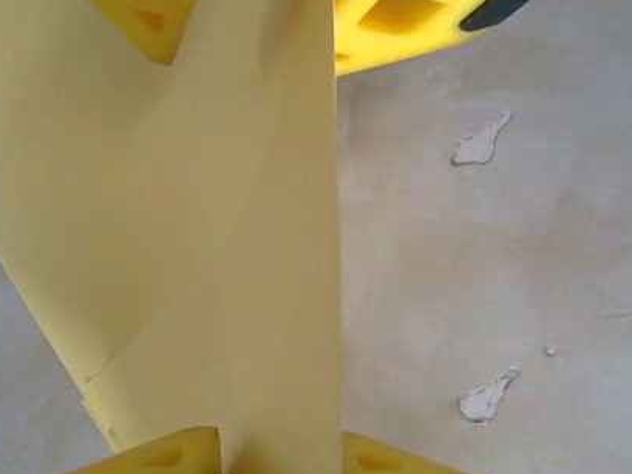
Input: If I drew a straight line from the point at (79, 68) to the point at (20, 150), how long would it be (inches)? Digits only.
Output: 1.0
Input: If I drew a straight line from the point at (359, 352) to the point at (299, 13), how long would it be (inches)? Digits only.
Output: 2.4
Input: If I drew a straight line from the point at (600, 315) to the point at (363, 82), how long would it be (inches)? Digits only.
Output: 2.7
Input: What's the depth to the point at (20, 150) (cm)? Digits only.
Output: 14.2
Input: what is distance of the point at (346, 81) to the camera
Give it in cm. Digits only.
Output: 14.2
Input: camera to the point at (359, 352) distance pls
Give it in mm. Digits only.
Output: 114
